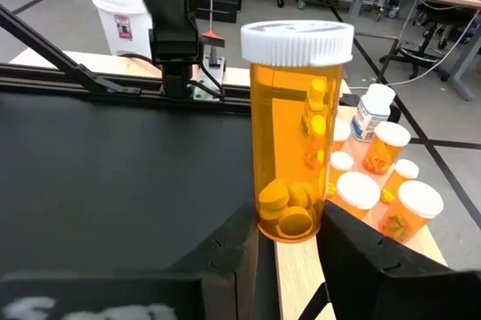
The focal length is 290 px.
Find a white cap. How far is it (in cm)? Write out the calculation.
Pixel: (288, 43)
Edges: (240, 44), (352, 44)
Apparent span = 352 - 240 = 112 px
True span ≈ 2.7 cm
Distance from the camera = focal length * true span / apparent span = 290 * 2.7 / 112 = 7.0 cm
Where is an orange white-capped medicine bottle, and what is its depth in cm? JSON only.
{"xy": [407, 170], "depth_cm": 34.1}
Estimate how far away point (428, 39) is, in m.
2.885
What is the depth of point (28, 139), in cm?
43.8
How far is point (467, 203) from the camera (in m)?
1.649
